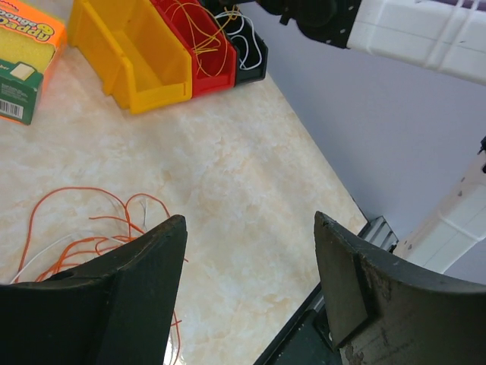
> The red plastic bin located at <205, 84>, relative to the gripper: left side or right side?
left
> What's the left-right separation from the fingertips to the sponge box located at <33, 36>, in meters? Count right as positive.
-0.242
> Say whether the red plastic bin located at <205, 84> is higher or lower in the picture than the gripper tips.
higher
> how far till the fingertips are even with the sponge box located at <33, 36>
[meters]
0.252
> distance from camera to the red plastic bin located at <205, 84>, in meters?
0.519
